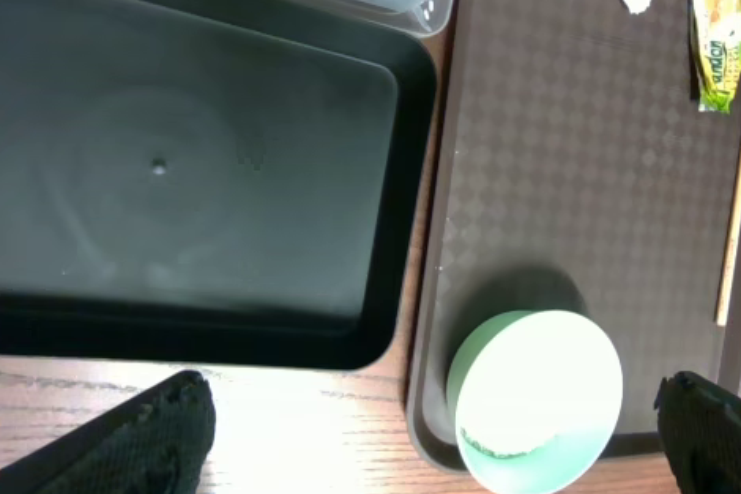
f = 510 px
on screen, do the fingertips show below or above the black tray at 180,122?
below
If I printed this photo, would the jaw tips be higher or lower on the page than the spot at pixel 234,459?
higher
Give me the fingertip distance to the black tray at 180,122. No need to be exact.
240 mm
